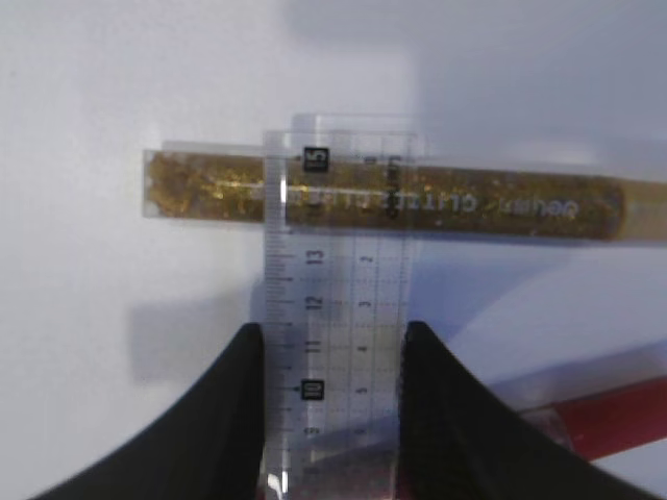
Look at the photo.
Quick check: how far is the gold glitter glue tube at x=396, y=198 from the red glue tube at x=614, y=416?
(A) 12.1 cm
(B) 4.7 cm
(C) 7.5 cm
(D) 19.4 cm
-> C
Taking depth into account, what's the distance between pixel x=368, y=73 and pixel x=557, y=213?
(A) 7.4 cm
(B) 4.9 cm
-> B
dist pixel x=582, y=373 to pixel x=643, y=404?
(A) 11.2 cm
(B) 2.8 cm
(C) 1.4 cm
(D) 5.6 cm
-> C
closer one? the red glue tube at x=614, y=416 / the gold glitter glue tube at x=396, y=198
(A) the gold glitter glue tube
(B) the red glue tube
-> A
